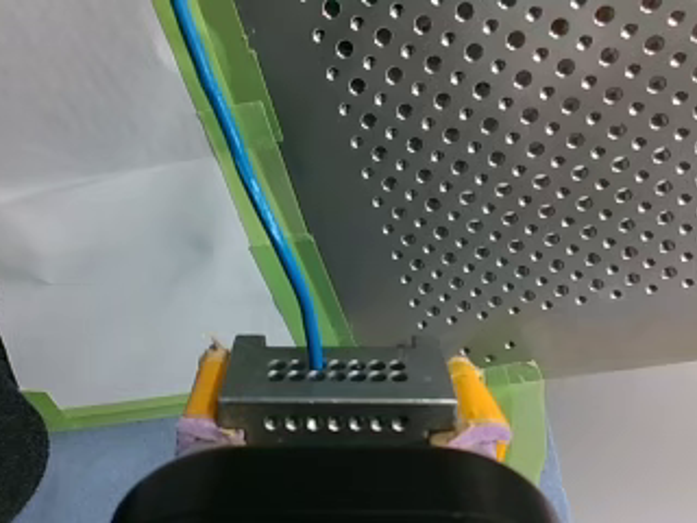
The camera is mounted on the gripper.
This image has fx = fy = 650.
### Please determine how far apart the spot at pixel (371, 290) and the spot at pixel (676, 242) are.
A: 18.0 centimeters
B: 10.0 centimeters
A

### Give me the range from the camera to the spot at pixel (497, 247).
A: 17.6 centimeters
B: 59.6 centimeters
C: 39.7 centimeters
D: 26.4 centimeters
C

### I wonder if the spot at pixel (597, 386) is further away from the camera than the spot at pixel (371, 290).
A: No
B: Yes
B

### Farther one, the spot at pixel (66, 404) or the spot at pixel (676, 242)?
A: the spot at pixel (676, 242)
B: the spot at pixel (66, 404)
B

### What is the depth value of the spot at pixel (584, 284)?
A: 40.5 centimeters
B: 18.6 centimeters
A

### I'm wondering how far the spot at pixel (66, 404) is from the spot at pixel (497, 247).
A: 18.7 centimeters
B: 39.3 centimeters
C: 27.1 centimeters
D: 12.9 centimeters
B

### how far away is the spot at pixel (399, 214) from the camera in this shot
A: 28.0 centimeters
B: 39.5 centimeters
B

